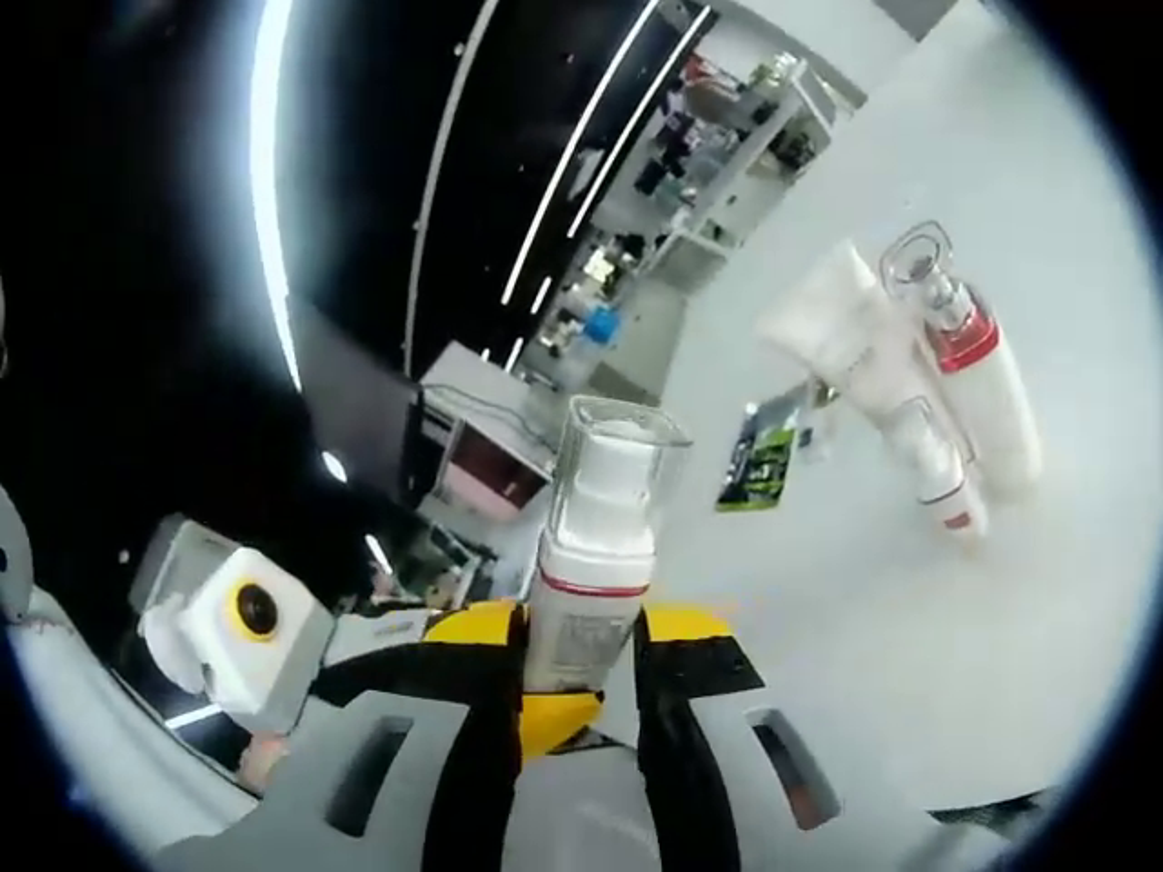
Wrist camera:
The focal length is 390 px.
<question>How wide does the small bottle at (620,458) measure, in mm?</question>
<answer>around 28 millimeters</answer>
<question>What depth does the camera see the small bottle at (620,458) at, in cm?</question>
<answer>around 8.3 centimeters</answer>
